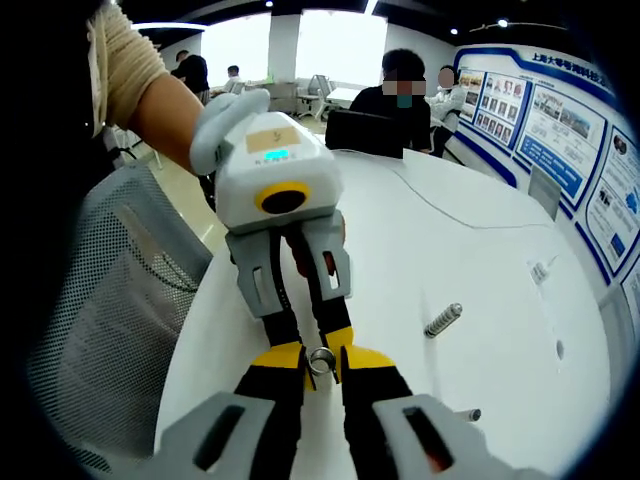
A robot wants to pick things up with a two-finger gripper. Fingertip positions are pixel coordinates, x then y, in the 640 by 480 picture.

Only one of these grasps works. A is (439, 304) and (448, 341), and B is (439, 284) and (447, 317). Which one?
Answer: A

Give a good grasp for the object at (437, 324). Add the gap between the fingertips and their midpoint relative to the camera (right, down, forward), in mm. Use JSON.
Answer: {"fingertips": [[439, 301], [444, 345]], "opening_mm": 51, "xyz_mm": [121, 76, 181]}

